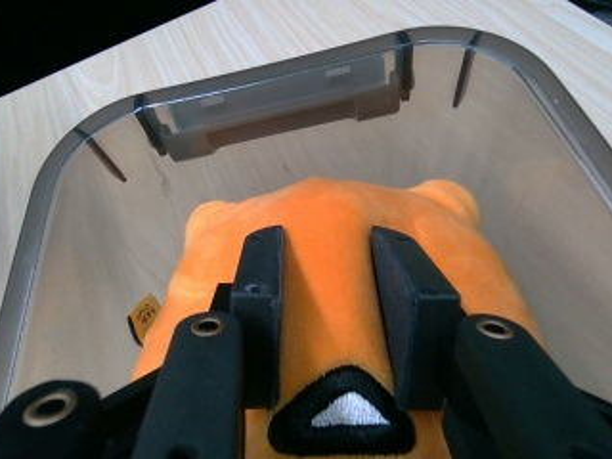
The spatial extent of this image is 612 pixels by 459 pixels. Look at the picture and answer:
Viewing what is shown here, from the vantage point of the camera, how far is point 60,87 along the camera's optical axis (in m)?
0.367

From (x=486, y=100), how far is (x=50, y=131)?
1.118 feet

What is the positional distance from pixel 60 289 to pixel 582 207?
15.0cm

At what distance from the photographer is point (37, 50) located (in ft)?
1.516

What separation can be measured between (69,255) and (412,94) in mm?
131

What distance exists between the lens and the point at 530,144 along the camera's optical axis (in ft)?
0.431

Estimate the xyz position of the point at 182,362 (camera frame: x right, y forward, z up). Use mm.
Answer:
(-18, 60, -20)

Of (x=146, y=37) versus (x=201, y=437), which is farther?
(x=146, y=37)

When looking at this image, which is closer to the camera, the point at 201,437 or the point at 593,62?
the point at 201,437

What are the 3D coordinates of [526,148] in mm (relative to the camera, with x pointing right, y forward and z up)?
(69, 134, 26)

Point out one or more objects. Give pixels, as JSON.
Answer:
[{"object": "orange plush toy", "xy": [329, 287]}]

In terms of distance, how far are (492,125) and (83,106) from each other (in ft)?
1.096

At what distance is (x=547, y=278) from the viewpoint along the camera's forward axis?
8.80 inches

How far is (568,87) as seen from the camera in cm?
29.0

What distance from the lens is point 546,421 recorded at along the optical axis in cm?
5.1

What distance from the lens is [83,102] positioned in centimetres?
35.1

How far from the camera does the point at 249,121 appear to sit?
0.155 metres
